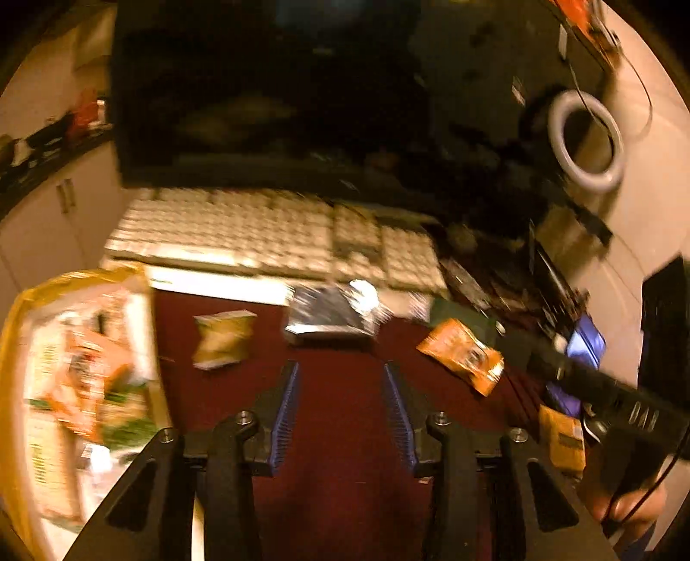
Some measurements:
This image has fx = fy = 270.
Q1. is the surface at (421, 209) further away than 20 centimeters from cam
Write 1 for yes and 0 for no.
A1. 1

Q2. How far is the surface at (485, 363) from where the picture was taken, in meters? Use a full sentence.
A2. The surface at (485, 363) lies at roughly 0.25 meters from the camera.

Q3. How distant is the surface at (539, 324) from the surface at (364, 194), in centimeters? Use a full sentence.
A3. The distance from the surface at (364, 194) to the surface at (539, 324) is 31 centimeters.

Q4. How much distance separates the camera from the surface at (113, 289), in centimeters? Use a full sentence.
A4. The z-distance from the camera to the surface at (113, 289) is 20 centimeters.

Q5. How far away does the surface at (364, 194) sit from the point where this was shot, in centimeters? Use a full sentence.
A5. In this image, the depth of the surface at (364, 194) is roughly 36 centimeters.

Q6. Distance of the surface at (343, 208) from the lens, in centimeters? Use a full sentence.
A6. Along the camera's viewing axis, the surface at (343, 208) is 35 centimeters out.

